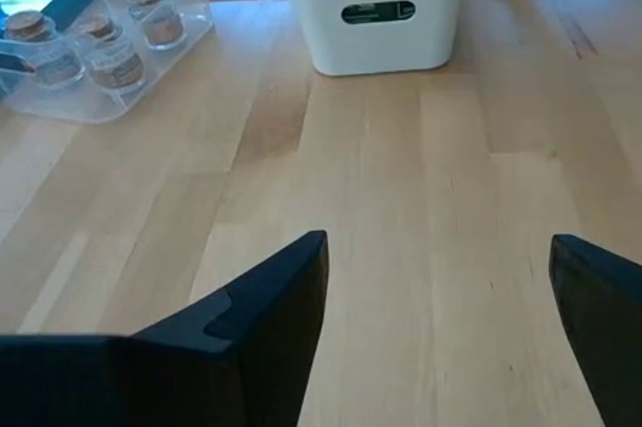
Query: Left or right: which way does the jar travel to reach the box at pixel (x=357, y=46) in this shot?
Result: Right.
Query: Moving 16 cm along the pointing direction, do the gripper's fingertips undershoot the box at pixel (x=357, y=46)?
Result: Yes.
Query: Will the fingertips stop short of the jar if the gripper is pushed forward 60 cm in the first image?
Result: No.
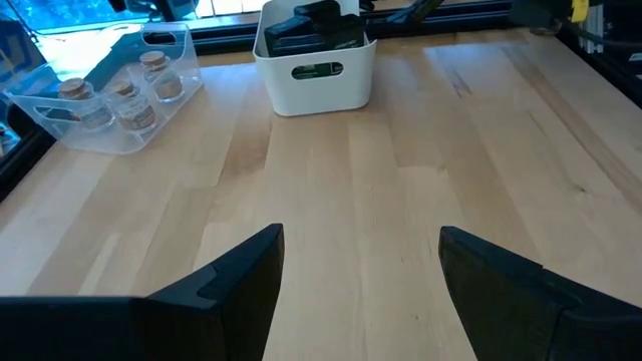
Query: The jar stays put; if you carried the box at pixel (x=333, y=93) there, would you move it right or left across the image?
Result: Left.
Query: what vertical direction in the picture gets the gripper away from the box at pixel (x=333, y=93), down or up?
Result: Down.
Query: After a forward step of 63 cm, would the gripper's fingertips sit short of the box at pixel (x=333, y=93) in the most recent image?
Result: No.
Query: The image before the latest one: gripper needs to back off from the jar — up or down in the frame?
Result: Down.
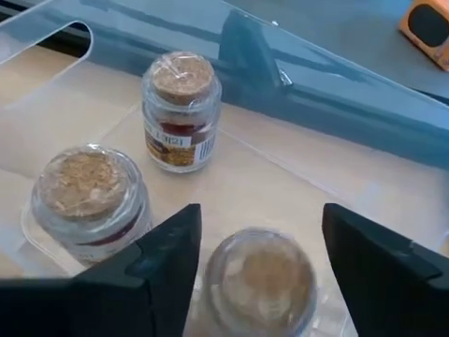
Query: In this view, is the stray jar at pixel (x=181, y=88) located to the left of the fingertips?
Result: Yes.
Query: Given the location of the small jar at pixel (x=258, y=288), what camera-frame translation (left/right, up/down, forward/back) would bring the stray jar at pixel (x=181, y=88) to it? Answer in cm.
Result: 3.1 cm right / 7.3 cm down / 4.3 cm back.
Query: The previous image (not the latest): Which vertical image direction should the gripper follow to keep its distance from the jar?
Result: Down.
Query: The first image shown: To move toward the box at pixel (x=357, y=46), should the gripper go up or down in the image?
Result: Up.
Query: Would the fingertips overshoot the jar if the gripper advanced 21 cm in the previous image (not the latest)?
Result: No.
